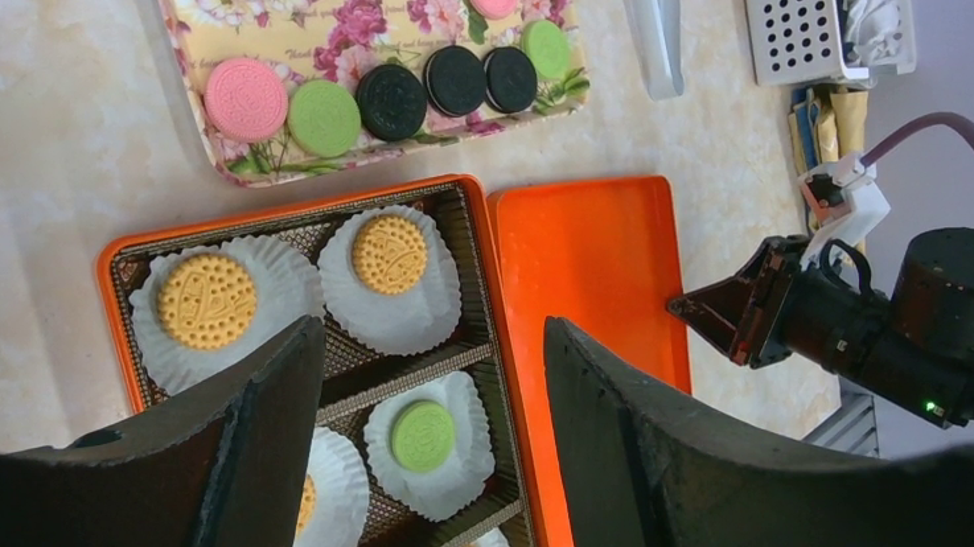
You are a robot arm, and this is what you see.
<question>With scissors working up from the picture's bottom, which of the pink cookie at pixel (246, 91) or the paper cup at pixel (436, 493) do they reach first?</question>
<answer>The paper cup.</answer>
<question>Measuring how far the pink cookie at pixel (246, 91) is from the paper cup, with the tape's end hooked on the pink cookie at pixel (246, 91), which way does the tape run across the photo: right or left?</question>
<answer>Right.</answer>
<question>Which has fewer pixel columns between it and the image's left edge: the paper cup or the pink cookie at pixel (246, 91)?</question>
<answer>The pink cookie.</answer>
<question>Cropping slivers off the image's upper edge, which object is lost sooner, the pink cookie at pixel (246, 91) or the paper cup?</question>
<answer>The pink cookie.</answer>
